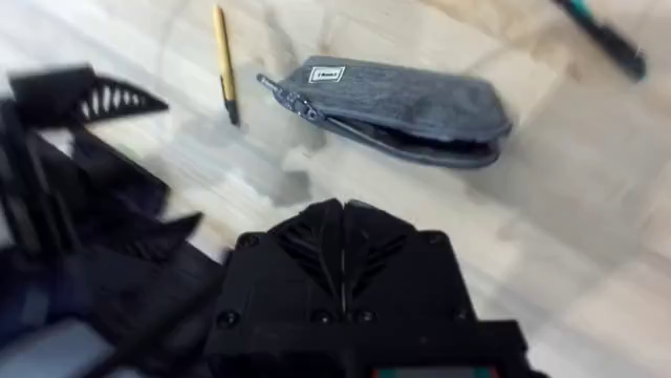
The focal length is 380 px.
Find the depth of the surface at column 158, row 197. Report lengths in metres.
0.590 metres or so.
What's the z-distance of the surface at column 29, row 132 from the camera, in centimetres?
I'd say 26.5 centimetres.
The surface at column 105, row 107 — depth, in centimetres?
Close to 30.2 centimetres.
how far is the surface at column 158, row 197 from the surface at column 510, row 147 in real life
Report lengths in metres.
Best guess: 0.497 metres.
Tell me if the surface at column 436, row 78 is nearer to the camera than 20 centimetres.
No
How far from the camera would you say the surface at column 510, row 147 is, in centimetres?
39.3 centimetres from the camera.
